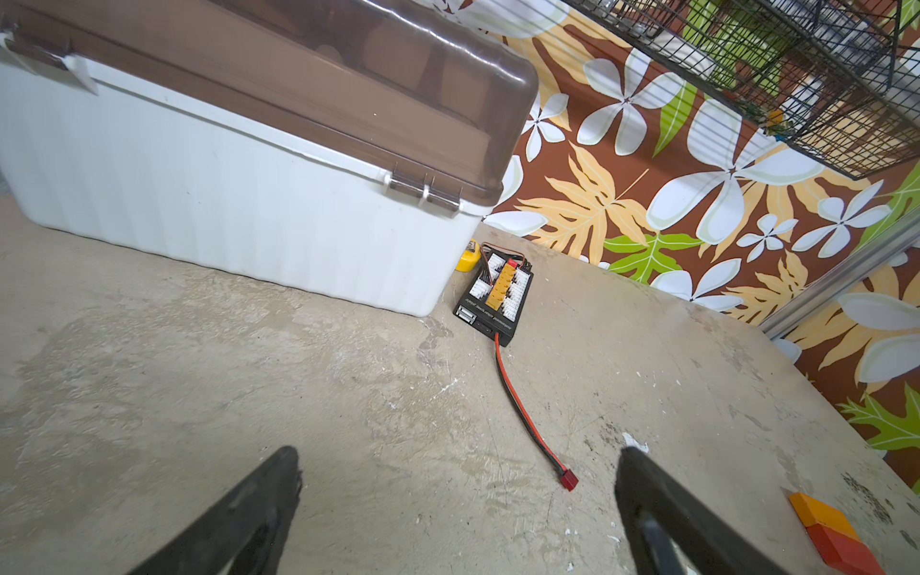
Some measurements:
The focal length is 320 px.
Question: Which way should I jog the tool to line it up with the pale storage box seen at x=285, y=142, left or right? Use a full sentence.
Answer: To grasp the pale storage box seen at x=285, y=142, the jaws have to slide left.

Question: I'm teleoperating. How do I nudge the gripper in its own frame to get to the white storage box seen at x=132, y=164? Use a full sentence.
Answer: The gripper-frame move from the fingertips to the white storage box seen at x=132, y=164 is 0.204 meters to the left, 0.060 meters up and 0.155 meters forward.

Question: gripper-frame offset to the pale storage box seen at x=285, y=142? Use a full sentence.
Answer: The hand-frame displacement from the fingertips to the pale storage box seen at x=285, y=142 is 0.103 meters to the left, 0.072 meters up and 0.153 meters forward.

